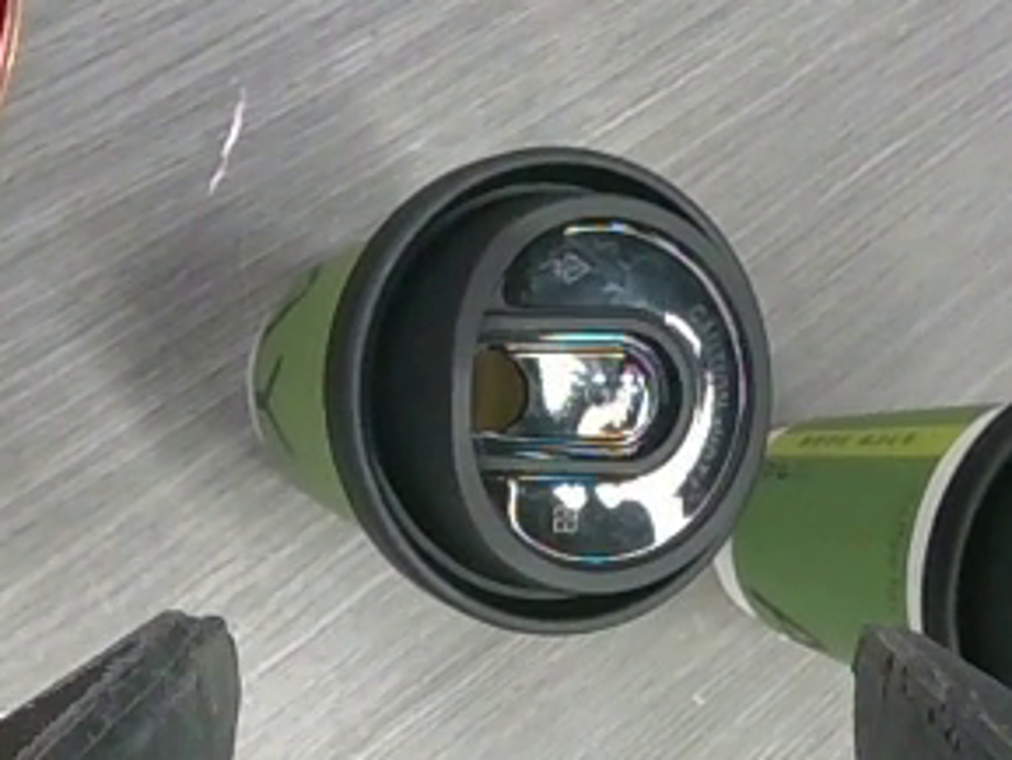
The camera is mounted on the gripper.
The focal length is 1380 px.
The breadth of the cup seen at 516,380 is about 3.3 in.
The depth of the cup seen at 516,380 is 9.3 in.
